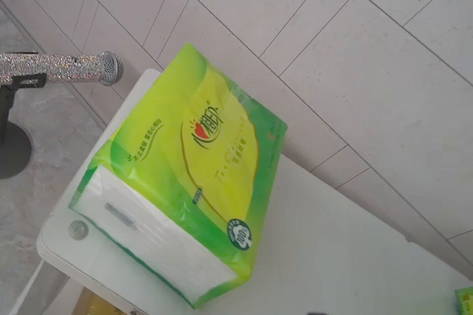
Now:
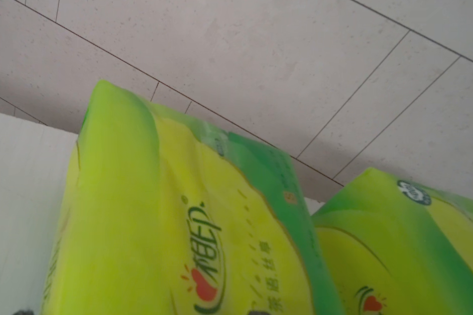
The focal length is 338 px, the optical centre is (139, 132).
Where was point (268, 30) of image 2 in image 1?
[462, 143]
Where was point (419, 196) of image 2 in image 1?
out of view
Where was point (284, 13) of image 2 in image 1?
out of view
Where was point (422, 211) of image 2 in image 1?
out of view
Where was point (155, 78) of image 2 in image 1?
[345, 141]
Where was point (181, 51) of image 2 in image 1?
[377, 131]
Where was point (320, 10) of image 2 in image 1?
out of view
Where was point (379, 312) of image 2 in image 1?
out of view
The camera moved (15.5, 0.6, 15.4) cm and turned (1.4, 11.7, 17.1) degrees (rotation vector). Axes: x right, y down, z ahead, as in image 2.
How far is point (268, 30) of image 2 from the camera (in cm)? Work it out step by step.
Same point in image 1: (462, 143)
Lens distortion: small, but non-square pixels can throw off triangulation
Depth by eye ~ 27.5 cm
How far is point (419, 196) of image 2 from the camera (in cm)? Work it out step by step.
Same point in image 1: out of view, so can't triangulate
Depth by eye ~ 16.6 cm
